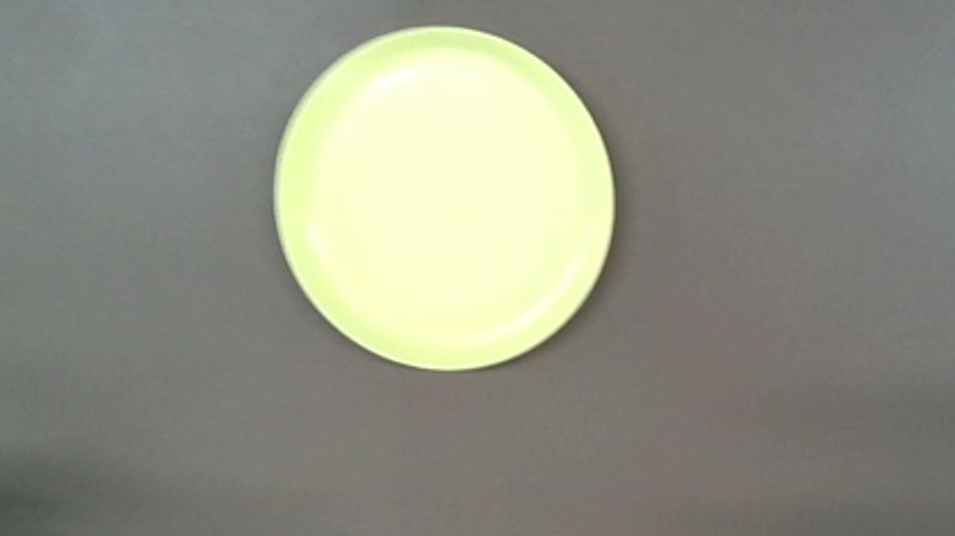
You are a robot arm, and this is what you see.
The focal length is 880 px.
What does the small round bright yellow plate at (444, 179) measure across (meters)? 0.186 meters
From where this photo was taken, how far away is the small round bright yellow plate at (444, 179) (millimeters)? 489 millimeters
